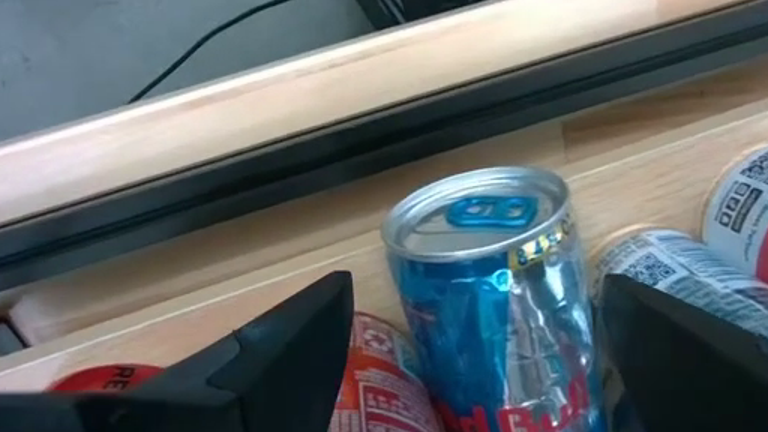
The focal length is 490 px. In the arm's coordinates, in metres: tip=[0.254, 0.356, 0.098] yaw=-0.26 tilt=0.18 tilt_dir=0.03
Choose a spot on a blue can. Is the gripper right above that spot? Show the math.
Blue can: pixel (498, 326)
Where the gripper would land: (472, 281)
Error right in the picture ~ 0.006 m
Error up in the picture ~ -0.013 m
Picture right, in the arm's axes = (cos(yaw), sin(yaw)) = (cos(-0.26), sin(-0.26)) = (0.966, -0.257)
Picture up, in the arm's axes = (-sin(yaw), cos(yaw)) = (0.257, 0.966)
Move = error right * picture right + error up * picture up = 0.006 * (0.966, -0.257) + (-0.013) * (0.257, 0.966) = (0.002, -0.014) m
Target = tip + move = (0.254, 0.356) + (0.002, -0.014) = (0.256, 0.342) m
Length of the move = sqrt(0.002**2 + (-0.014)**2) = 0.014 m
Lined up (within 0.02 m)? 0.014 < 0.02, so yes
